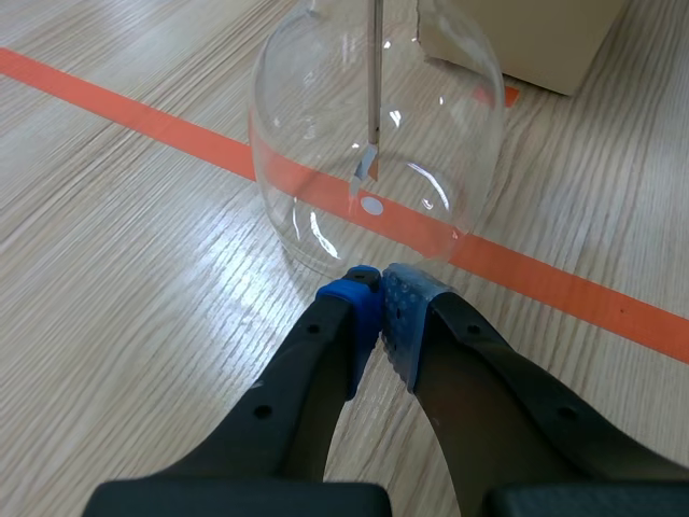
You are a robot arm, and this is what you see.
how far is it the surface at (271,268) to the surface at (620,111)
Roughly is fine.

22 centimeters.

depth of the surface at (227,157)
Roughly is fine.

23 centimeters.

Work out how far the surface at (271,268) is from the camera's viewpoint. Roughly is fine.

19 centimeters.

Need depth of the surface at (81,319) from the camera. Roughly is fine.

18 centimeters.

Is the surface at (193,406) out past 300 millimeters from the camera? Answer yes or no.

No.

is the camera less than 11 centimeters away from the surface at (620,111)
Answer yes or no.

No.

